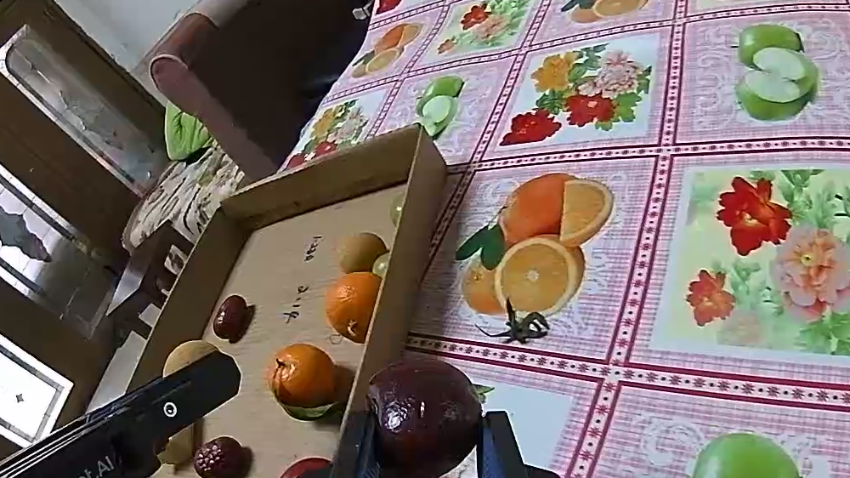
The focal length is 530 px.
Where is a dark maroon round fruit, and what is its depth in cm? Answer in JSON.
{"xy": [426, 406], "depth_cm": 11.4}
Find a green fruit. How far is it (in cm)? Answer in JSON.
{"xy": [742, 469], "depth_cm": 14.1}
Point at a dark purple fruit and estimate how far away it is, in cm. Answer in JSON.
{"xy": [223, 460], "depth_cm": 25.4}
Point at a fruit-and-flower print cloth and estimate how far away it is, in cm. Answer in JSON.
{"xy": [790, 215], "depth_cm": 17.6}
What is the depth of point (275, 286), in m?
0.349
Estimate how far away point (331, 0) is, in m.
1.477
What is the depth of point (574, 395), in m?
0.194
